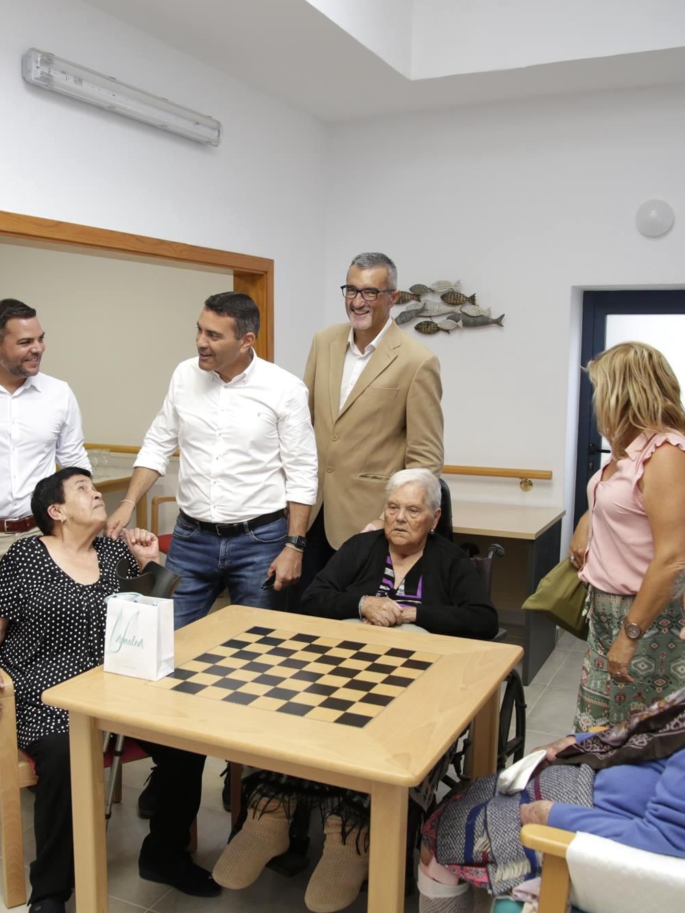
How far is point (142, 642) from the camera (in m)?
2.217
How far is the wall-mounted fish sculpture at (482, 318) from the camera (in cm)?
523.0
